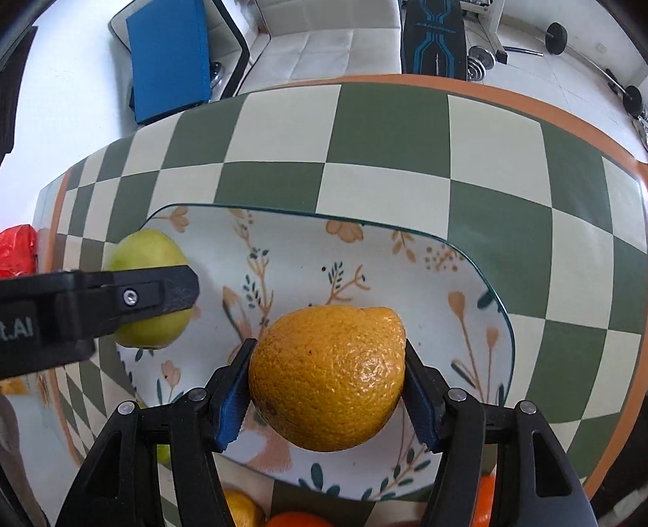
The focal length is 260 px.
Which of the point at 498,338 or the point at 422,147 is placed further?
the point at 422,147

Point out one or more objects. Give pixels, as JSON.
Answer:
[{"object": "white quilted sofa", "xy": [327, 39]}, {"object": "blue mat", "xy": [169, 51]}]

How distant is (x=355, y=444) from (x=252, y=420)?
97mm

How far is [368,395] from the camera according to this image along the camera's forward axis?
7.6cm

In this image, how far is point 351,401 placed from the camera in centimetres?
7.4

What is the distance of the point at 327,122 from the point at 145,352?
0.742ft

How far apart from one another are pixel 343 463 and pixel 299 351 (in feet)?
0.342

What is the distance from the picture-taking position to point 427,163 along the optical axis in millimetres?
145

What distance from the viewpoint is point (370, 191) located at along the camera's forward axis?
151 millimetres

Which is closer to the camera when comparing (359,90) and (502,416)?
(502,416)

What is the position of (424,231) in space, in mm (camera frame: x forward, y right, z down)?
(142, 59, -19)

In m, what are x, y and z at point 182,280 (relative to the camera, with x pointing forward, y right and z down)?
(0.100, -0.062, 0.007)

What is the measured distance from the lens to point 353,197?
153mm

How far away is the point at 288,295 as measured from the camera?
0.148 m

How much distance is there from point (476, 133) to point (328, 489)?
0.251 meters

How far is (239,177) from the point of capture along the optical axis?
0.173m

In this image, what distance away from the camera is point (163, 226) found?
0.524 ft

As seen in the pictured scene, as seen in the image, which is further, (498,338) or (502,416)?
(498,338)
